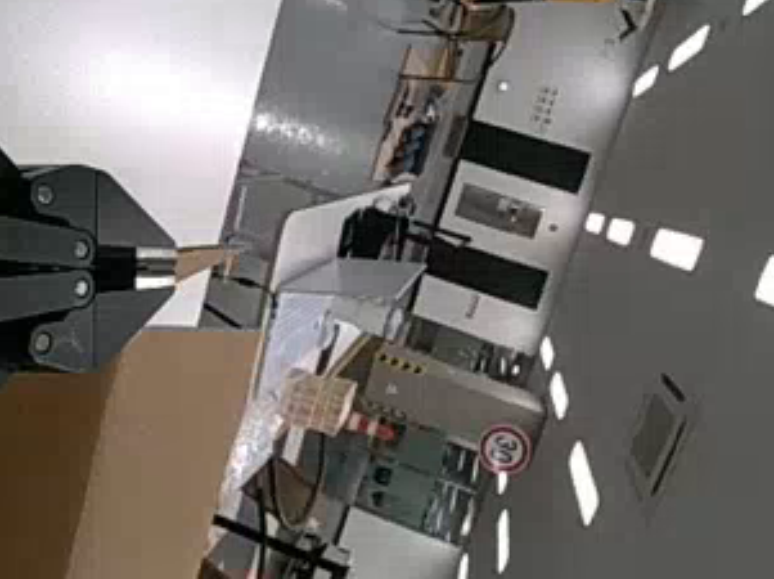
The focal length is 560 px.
Q1. Hey, how wide's the round sign? (in meters)
A1. 0.43 metres.

